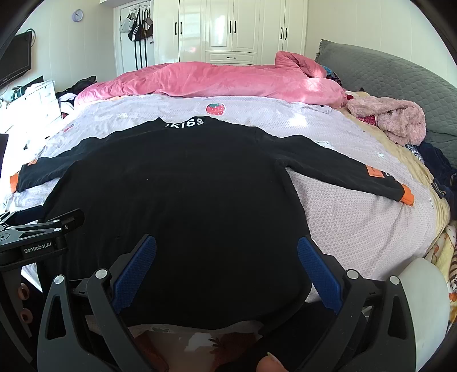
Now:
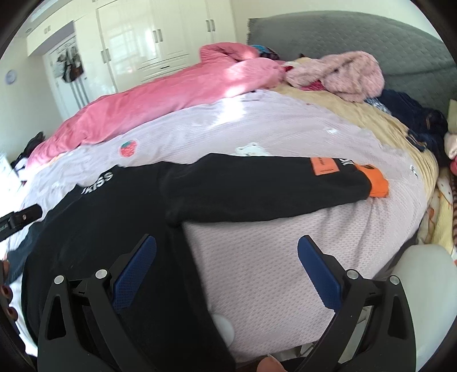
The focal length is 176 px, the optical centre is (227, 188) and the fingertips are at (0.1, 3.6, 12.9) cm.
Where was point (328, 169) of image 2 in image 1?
[377, 175]
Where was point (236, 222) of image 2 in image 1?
[325, 180]
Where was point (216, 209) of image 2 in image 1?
[311, 168]
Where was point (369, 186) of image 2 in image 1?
[402, 191]
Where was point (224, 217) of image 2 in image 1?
[318, 174]
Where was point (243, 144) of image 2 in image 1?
[319, 139]
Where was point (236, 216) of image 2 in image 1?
[325, 176]
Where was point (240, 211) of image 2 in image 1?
[327, 175]
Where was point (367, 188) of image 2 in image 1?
[401, 192]
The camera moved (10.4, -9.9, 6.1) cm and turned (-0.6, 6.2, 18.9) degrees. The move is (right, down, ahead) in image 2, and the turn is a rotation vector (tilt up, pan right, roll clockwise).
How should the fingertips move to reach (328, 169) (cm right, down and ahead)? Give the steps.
Same point in image 1: (377, 175)
Lens distortion: too large to triangulate
Depth ≈ 24.4 cm
Right of the camera ≈ 16.0 cm
Down from the camera ≈ -2.9 cm
From the fingertips = (right, down, depth) − fingertips = (16.0, -2.9, 24.4) − (0.1, 3.6, 12.9) = (15.9, -6.5, 11.5) cm
If I closed now, would that point be between the fingertips? no
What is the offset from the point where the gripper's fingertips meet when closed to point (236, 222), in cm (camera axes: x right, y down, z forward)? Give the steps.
Same point in image 1: (325, 180)
Lens distortion: too large to triangulate
Depth ≈ 19.9 cm
Right of the camera = (x − centre x) × depth / focal length = (236 − 227) × 19.9 / 176 = 1.0 cm
Down from the camera = (y − centre y) × depth / focal length = (222 − 188) × 19.9 / 176 = 3.8 cm
From the fingertips = (right, down, depth) − fingertips = (1.0, 3.8, 19.9) − (0.1, 3.6, 12.9) = (0.9, 0.2, 7.0) cm
If I closed now, would that point be between the fingertips? no
